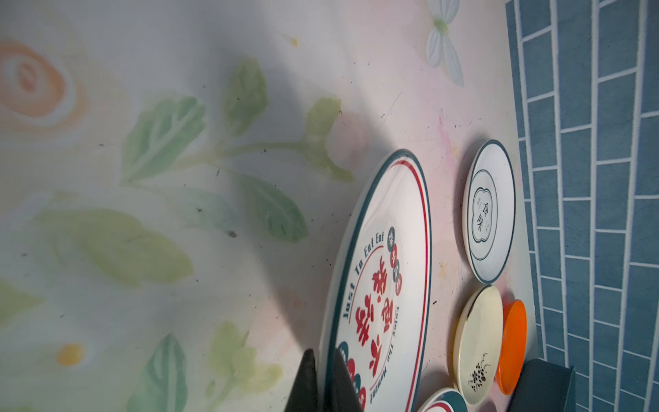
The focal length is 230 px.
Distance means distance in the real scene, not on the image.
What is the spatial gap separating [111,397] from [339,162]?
172 mm

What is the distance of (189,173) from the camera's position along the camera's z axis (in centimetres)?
11.6

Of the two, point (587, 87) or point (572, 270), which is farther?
point (572, 270)

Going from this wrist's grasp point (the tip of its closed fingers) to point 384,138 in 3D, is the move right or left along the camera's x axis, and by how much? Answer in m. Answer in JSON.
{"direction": "right", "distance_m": 0.057}

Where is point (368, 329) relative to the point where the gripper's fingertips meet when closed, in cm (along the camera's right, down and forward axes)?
(2.9, 0.8, 4.6)

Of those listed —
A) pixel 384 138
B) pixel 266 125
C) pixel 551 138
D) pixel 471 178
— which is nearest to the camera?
pixel 266 125

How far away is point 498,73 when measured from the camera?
1.161 ft

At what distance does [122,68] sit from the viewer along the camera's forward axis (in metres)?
0.099

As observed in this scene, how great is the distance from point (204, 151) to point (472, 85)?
346 millimetres

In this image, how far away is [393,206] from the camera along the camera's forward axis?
159 millimetres

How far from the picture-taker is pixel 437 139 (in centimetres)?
25.7

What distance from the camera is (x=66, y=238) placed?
91 mm

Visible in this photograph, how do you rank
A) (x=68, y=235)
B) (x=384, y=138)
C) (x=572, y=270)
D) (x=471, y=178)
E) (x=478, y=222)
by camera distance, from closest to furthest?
(x=68, y=235), (x=384, y=138), (x=471, y=178), (x=478, y=222), (x=572, y=270)

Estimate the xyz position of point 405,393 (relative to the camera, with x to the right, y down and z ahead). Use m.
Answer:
(0.073, 0.134, 0.197)

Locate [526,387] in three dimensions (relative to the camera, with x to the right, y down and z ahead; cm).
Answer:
(42.1, 30.8, 46.9)

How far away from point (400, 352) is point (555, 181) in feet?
1.584

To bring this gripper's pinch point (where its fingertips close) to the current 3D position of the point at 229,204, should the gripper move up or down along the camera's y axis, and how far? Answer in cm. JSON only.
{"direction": "up", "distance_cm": 6.1}

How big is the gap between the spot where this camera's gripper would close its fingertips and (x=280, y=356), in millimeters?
67

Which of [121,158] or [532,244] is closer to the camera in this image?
[121,158]

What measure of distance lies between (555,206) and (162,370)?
2.132 feet

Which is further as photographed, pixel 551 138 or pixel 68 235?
pixel 551 138

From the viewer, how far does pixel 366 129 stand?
18.9 centimetres

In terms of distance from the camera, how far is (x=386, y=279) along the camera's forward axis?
0.162 metres

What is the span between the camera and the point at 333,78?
167mm

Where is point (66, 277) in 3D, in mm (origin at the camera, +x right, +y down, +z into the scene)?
(-101, 19, 91)

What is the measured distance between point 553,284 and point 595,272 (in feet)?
0.255

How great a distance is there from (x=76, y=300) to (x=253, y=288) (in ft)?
0.243
